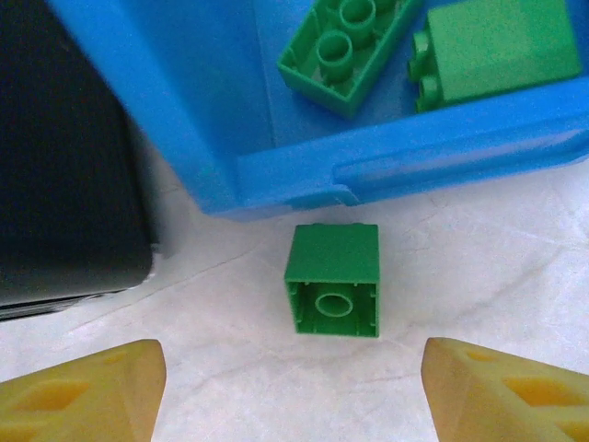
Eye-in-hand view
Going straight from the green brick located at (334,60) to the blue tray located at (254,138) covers five centimetres.
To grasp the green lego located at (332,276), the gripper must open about three centimetres.
